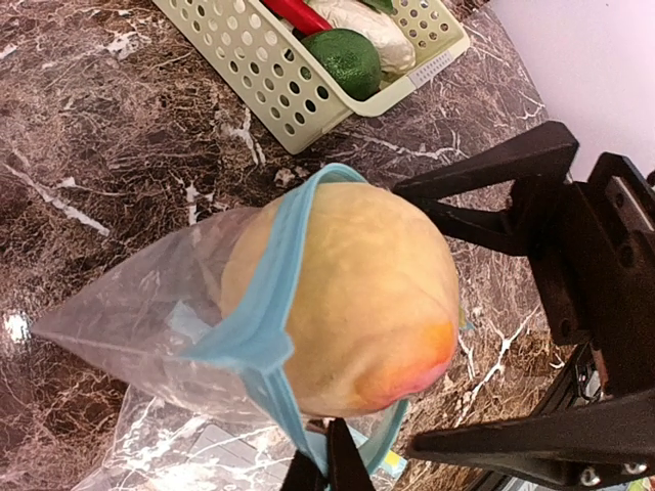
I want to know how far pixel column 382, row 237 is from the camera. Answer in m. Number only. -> 0.083
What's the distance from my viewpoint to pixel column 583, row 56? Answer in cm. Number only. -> 50.1
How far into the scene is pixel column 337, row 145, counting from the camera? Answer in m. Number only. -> 0.270
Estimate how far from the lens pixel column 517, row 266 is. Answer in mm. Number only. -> 373
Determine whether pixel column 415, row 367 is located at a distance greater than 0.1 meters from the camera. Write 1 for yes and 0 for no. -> 0
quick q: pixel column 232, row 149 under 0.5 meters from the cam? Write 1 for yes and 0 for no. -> 1
